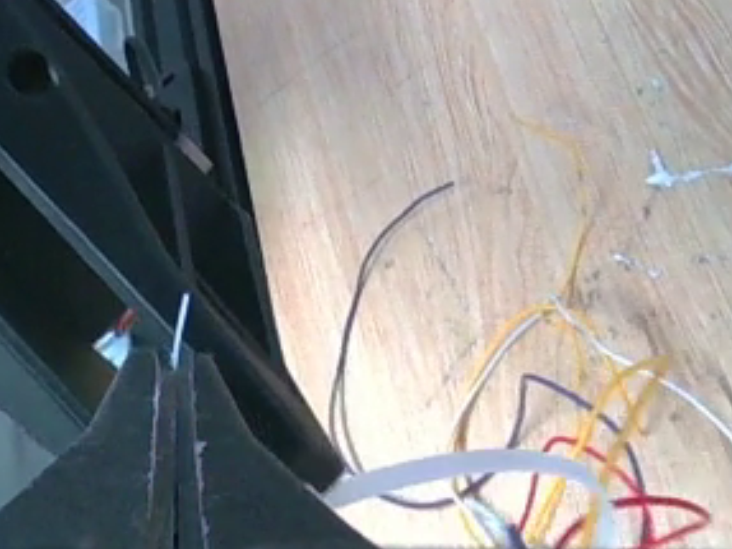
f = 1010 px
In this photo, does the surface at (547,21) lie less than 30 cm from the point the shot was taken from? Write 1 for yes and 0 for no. 0
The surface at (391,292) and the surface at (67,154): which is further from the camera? the surface at (391,292)
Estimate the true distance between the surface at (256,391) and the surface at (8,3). 7.6 cm
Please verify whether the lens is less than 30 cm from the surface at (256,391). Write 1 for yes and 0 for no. 1
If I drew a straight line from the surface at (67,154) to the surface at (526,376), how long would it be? 26.5 cm
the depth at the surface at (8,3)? 16.0 cm
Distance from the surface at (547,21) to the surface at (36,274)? 30.8 cm
